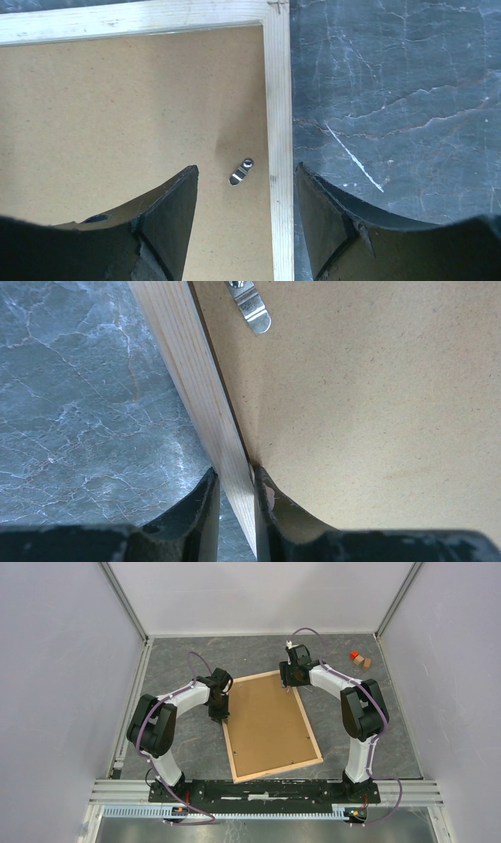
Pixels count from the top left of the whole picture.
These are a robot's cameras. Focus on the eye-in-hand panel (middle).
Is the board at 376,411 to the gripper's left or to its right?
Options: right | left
right
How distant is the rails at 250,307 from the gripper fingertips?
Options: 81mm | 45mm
81mm
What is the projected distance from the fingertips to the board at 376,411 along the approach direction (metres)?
0.016m.
